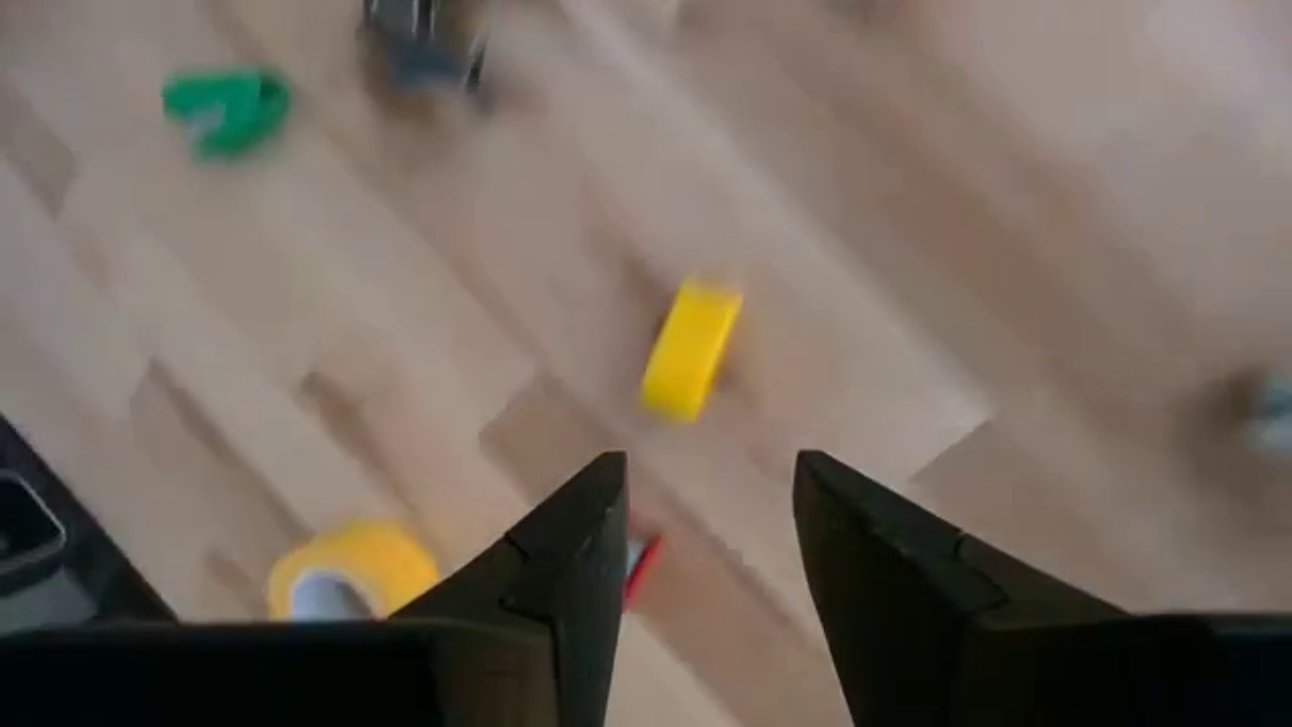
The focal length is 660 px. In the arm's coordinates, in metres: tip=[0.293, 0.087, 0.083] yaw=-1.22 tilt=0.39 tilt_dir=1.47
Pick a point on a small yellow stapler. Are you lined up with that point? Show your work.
Small yellow stapler: pixel (693, 346)
Where the gripper would land: (802, 370)
Error right in the image: about -0.027 m
Error up in the image: about 0.010 m
Image right, in the arm's axes = (cos(yaw), sin(yaw)) = (cos(-1.22), sin(-1.22)) = (0.344, -0.939)
Image up, in the arm's axes = (-sin(yaw), cos(yaw)) = (0.939, 0.344)
Move = error right * image right + error up * image up = -0.027 * (0.344, -0.939) + 0.010 * (0.939, 0.344) = (0.000, 0.029) m
Target = tip + move = (0.293, 0.087) + (0.000, 0.029) = (0.293, 0.116) m
Length of the move = sqrt(0.000^2 + 0.029^2) = 0.029 m
Lined up (within 0.02 m)? 0.029 >= 0.02, so no
